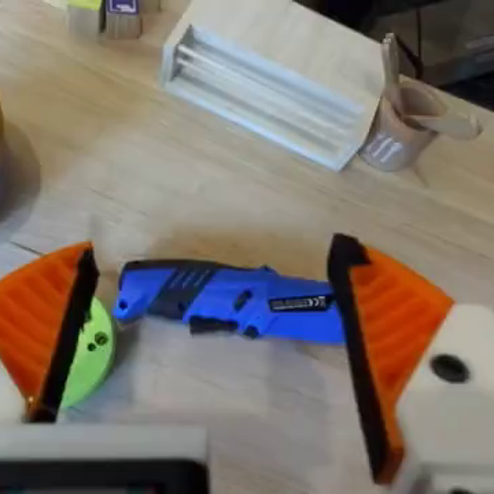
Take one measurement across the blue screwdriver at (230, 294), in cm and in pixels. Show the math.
Real size ~ 4.8 cm
Edge pixels: (228, 332), (233, 268)
Size in the image = sqrt((233 - 228)**2 + (332 - 268)**2) = 64 px
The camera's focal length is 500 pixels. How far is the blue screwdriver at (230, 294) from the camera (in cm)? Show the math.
Distance from the camera = focal length * real size / size in the image = 500 * 4.8 / 64 = 37.5 cm
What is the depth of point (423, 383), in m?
0.113
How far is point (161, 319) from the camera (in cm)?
38.5
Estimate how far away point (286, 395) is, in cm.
37.9
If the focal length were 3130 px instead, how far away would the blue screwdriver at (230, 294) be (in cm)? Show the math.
Distance from the camera = focal length * real size / size in the image = 3130 * 4.8 / 64 = 234.8 cm
